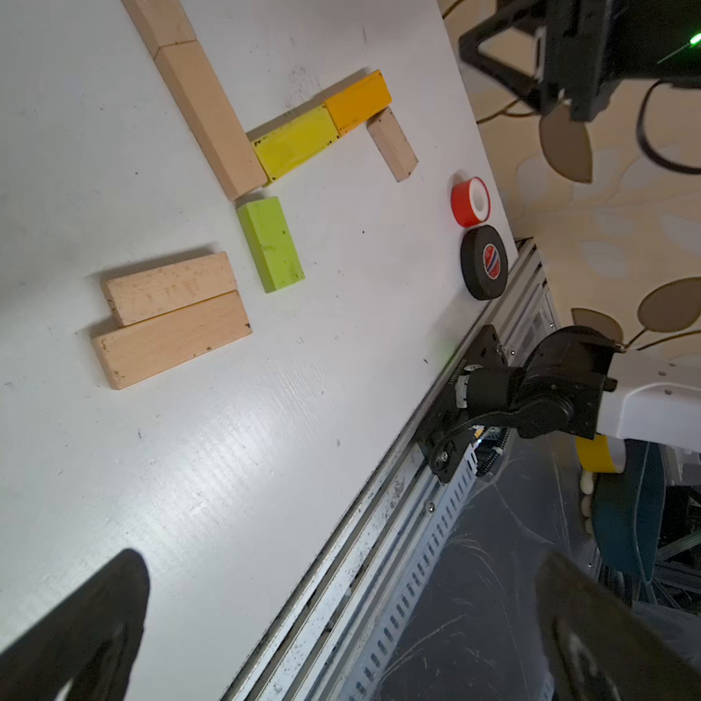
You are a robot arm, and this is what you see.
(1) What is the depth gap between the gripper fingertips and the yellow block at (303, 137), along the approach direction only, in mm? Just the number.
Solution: 280
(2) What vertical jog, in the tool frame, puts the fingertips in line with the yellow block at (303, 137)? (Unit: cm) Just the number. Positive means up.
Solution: 9
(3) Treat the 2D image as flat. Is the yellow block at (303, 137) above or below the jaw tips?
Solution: above
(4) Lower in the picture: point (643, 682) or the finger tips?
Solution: point (643, 682)
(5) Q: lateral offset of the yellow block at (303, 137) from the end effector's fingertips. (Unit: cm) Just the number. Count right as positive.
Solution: -3
